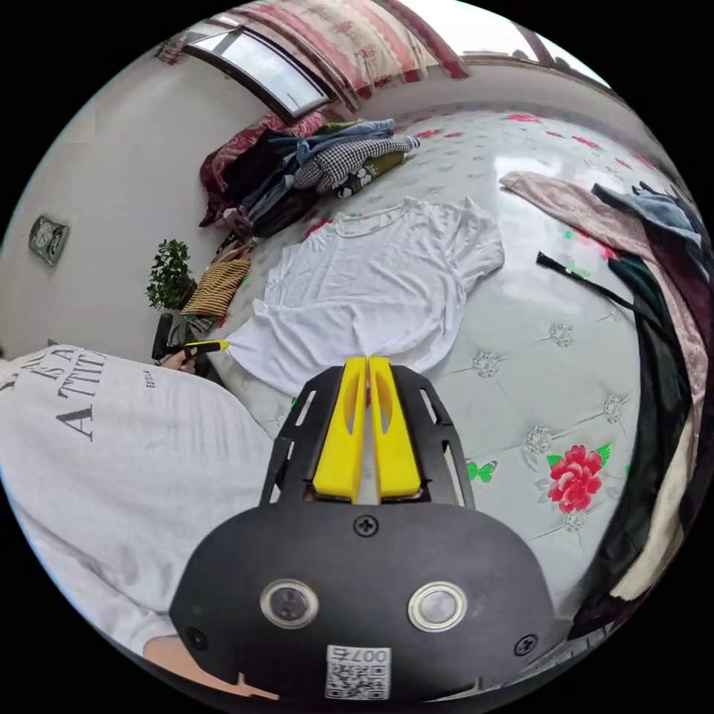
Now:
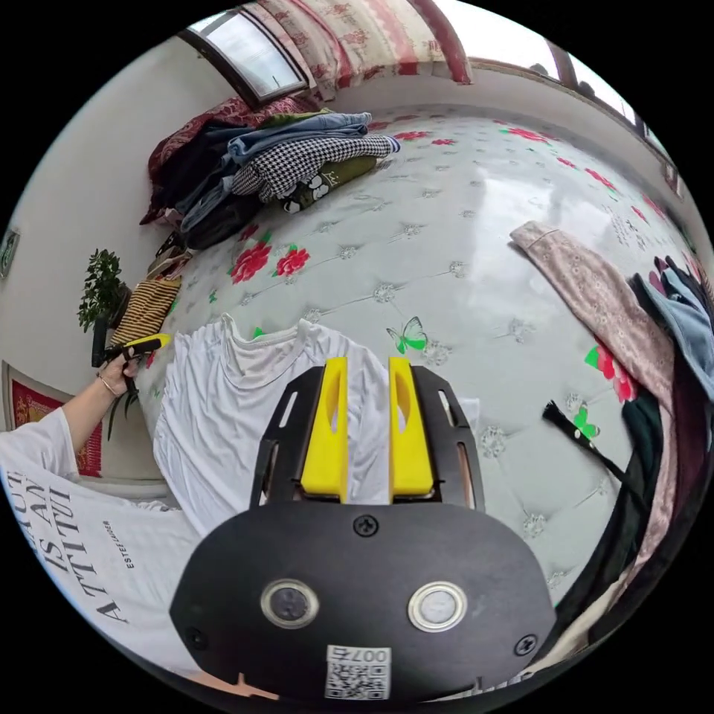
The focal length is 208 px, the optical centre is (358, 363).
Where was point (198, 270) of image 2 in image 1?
[267, 249]
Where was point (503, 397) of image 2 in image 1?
[509, 259]
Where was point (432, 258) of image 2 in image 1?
[451, 203]
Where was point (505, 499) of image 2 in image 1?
[531, 318]
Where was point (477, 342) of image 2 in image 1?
[485, 236]
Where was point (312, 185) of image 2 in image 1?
[359, 175]
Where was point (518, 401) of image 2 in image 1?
[520, 260]
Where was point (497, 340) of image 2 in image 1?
[498, 233]
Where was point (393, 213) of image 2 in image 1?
[422, 185]
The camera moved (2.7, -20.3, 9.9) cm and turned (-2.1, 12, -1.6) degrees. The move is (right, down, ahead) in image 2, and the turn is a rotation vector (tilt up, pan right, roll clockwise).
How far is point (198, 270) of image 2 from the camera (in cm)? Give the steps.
Same point in image 1: (267, 249)
Lens distortion: too large to triangulate
Depth by eye ≈ 56.0 cm
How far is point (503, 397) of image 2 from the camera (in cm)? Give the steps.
Same point in image 1: (509, 259)
Lens distortion: too large to triangulate
Depth by eye ≈ 19.1 cm
